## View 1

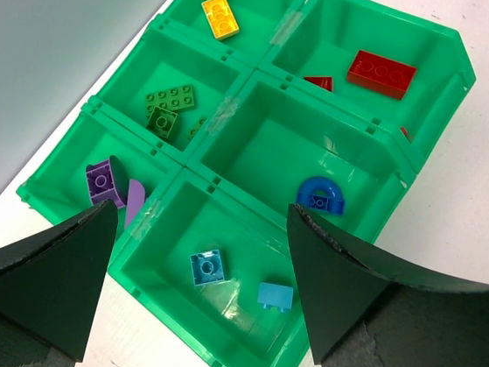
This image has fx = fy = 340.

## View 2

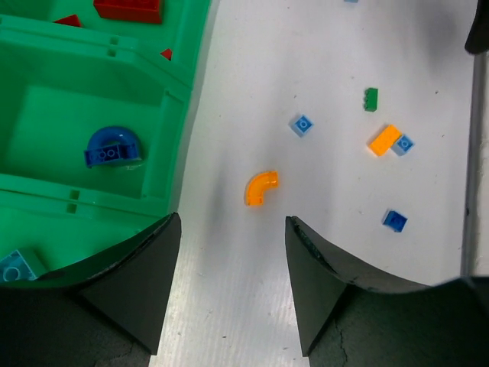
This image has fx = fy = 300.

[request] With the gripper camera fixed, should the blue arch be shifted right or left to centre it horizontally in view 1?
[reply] Left.
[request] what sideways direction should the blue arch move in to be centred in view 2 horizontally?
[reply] Right.
